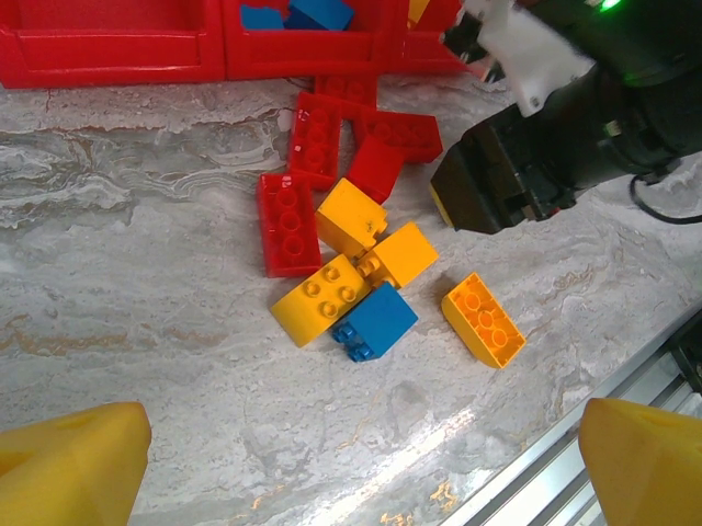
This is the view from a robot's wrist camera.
- Distance from the surface at [1, 327] to the surface at [212, 138] in m?
- 0.162 meters
- In this picture, how far from the camera is the surface at [172, 208] in m?
- 0.269 meters
- How much further from the camera does the surface at [577, 277] appear to be than the surface at [1, 327] in m?
- 0.157 meters
- How far does the camera sit from the surface at [136, 155] in m?
- 0.270 meters
- the depth at the surface at [500, 362] in m?
- 0.302 meters
- how far the surface at [500, 362] from the surface at [136, 155]
In m, please.
- 0.279 meters
- Estimate the true distance between the surface at [276, 190] and the surface at [172, 208]. In m, please.
- 0.066 meters
